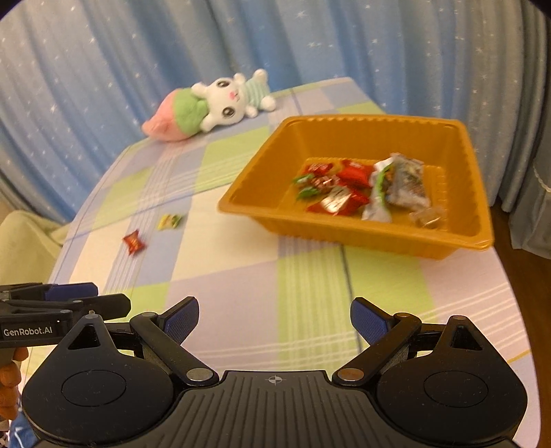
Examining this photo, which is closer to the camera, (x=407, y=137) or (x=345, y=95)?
(x=407, y=137)

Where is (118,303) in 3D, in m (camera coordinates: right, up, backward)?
(-0.134, -0.055, -0.191)

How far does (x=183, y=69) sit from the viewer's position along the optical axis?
70.7 cm

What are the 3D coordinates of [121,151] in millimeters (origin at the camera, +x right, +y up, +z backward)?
(-616, 355, -882)

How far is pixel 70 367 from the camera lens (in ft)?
0.154

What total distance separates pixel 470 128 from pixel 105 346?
130.8 centimetres

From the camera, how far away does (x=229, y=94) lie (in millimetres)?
526

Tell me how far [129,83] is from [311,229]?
0.840 m

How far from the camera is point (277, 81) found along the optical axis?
738mm

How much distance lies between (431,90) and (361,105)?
0.423m

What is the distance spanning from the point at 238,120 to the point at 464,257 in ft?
1.796

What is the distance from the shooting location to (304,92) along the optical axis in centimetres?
60.4

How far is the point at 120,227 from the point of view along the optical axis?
453 millimetres

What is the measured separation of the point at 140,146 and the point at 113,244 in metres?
0.453

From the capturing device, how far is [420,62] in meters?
0.592

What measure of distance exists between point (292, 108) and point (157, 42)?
21.65 inches

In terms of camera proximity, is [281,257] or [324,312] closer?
[324,312]

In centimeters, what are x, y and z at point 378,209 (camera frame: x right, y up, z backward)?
(11.5, 3.2, -26.4)

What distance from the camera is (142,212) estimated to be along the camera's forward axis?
457 mm

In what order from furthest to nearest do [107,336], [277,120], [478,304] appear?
1. [277,120]
2. [478,304]
3. [107,336]

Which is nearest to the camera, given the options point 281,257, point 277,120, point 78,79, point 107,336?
point 107,336

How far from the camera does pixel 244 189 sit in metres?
0.301

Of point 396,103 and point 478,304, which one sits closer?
point 478,304
